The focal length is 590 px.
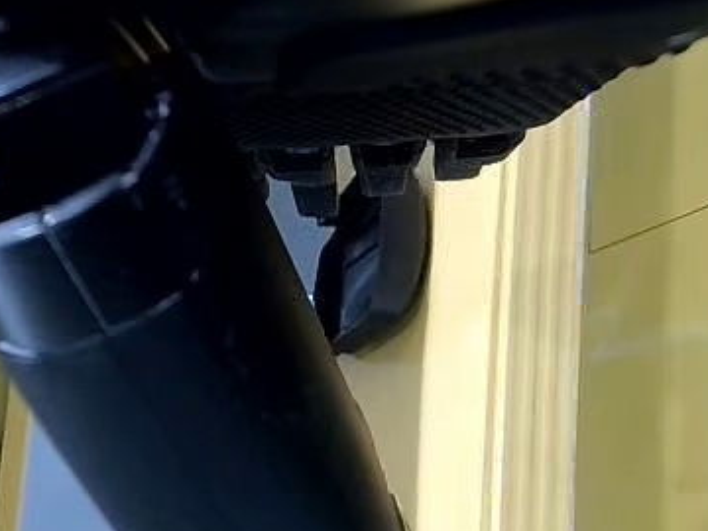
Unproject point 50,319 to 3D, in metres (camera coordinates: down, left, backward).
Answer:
(0.005, 0.029, -0.055)

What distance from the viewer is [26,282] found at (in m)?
0.054

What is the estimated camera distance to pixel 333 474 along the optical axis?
70 millimetres

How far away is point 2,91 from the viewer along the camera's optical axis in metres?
0.052

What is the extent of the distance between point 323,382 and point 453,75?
36 mm

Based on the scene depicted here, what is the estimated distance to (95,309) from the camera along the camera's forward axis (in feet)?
0.180

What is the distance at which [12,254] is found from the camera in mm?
53

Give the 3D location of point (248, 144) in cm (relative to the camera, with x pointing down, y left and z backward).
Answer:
(-1.6, 1.4, -8.2)

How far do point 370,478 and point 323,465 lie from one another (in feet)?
0.033

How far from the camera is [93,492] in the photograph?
66mm

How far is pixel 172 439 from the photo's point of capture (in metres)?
0.059

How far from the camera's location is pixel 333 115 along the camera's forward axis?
7.8cm

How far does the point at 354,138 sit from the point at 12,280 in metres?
0.050

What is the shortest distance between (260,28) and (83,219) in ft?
0.077

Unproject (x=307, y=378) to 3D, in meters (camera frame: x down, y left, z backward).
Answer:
(0.013, 0.005, -0.067)

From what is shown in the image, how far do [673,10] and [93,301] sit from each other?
0.059 metres

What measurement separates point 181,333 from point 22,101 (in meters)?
0.024

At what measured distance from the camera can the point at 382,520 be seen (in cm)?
7.7
